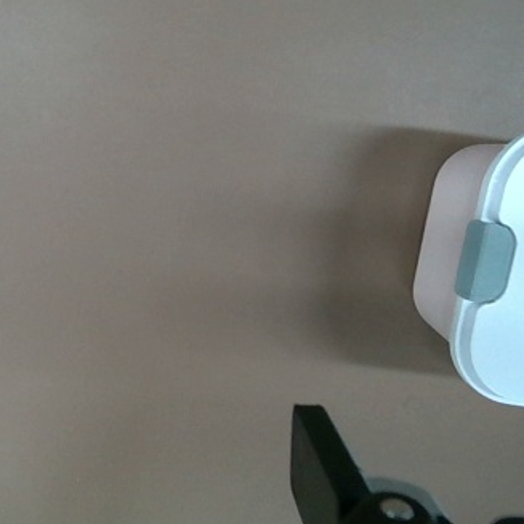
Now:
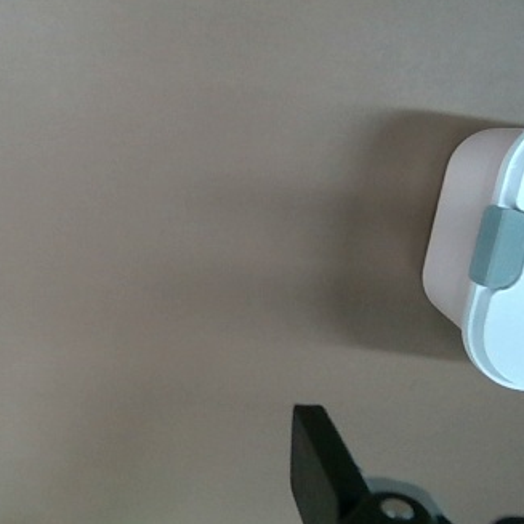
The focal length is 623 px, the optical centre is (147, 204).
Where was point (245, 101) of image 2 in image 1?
[235, 120]
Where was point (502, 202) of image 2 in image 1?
[485, 217]
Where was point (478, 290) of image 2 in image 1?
[464, 305]
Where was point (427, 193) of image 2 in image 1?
[416, 208]
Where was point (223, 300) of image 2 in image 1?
[216, 316]
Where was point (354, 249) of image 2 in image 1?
[345, 264]
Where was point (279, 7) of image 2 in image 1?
[267, 28]
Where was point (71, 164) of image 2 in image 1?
[64, 183]
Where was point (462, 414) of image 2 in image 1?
[456, 429]
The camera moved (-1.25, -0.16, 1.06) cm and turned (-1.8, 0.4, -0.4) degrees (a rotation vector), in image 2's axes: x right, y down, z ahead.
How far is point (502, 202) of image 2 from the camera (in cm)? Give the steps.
Match in image 1: (485, 217)
Lens distortion: small
Without the rotation = (485, 217) rotated by (1.8, -0.4, 0.4) degrees = (479, 200)
Shift in x = 479 - 502 = -23 px
Pixels from centre = 479 - 147 = 332 px
Depth = (focal length * move right - pixels from centre * move ahead) / shift = (623 * (-1.25) - 332 * 1.06) / (-23) = (-778.75 - 351.92) / (-23) = -1130.67 / (-23) = 49.2 cm
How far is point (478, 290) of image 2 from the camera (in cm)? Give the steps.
Match in image 1: (464, 305)
Lens distortion: small
Without the rotation = (464, 305) rotated by (1.8, -0.4, 0.4) degrees = (456, 287)
Shift in x = 456 - 478 = -22 px
Pixels from centre = 456 - 147 = 309 px
Depth = (focal length * move right - pixels from centre * move ahead) / shift = (623 * (-1.25) - 309 * 1.06) / (-22) = (-778.75 - 327.54) / (-22) = -1106.29 / (-22) = 50.3 cm
